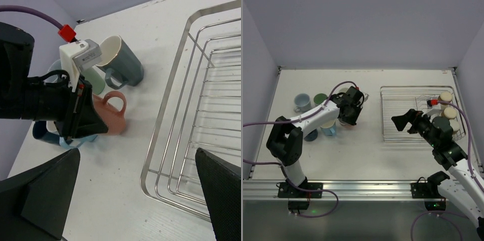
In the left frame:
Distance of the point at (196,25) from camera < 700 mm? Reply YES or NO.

YES.

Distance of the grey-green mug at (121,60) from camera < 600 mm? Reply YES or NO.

YES.

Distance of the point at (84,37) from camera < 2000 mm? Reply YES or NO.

YES.

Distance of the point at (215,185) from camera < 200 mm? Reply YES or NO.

YES.

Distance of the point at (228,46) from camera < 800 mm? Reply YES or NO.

YES.

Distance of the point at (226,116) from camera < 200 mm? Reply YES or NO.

NO.

